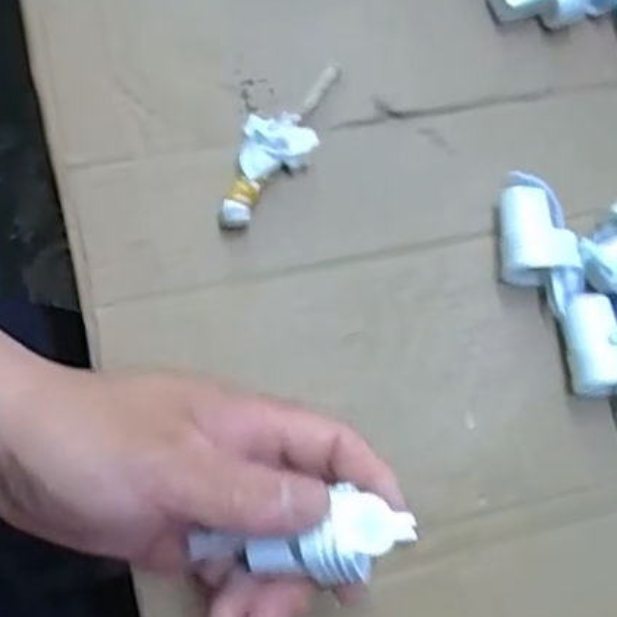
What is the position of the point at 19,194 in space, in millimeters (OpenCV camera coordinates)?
(-394, -157, 1119)

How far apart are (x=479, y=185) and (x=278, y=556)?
8.51 inches

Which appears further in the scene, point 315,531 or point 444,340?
point 444,340

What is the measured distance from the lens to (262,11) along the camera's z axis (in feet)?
1.39

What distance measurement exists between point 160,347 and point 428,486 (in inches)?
5.50

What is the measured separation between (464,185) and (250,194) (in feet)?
0.37

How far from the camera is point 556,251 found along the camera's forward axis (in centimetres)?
39.6

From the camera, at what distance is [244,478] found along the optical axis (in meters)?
0.30

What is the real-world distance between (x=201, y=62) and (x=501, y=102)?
0.529 ft

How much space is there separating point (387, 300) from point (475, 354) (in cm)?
5.1

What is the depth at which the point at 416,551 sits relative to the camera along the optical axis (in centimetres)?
38.5

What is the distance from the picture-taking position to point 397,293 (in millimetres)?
409

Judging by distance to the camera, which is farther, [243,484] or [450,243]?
[450,243]

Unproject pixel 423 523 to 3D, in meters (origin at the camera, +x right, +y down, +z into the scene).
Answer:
(0.053, 0.098, 0.390)

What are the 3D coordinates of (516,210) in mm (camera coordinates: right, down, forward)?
(102, -48, 405)

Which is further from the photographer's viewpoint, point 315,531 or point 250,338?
point 250,338

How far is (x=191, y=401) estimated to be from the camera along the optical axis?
0.30 m

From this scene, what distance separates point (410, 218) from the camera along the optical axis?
1.369ft

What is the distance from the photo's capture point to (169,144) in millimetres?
406

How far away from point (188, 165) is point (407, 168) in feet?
0.36

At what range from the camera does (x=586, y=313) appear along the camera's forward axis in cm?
39.4
